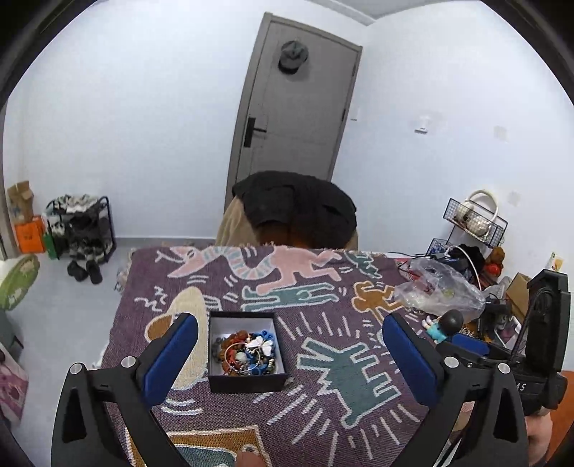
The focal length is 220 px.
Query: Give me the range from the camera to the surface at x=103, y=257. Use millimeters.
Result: Roughly 1318 mm.
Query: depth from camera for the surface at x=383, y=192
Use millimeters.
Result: Roughly 1306 mm.
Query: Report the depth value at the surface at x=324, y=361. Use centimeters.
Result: Roughly 34 cm.
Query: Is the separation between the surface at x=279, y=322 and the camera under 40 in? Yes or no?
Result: Yes.
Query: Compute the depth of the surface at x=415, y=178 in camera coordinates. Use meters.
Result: Roughly 1.05 m.
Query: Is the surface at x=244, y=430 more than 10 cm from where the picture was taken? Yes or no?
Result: Yes.
